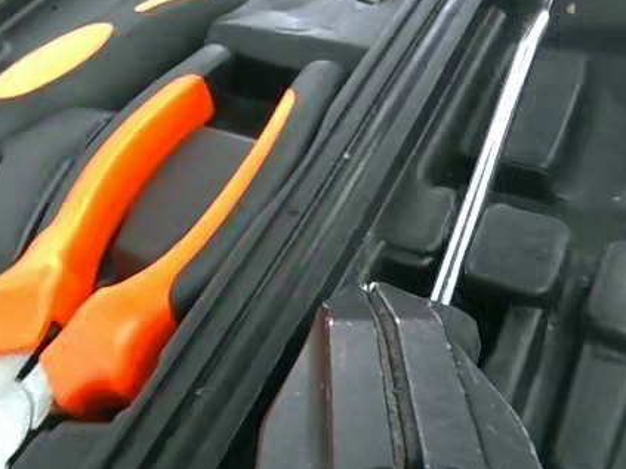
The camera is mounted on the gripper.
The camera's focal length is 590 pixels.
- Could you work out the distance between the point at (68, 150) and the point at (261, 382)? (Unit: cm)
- 7.9 centimeters
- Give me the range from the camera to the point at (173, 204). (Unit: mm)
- 127 millimeters
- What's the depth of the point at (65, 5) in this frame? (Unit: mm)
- 187 millimeters
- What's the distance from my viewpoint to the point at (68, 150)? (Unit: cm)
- 13.7 centimeters
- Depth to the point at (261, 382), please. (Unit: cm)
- 9.1 centimeters
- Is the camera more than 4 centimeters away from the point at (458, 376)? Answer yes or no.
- Yes
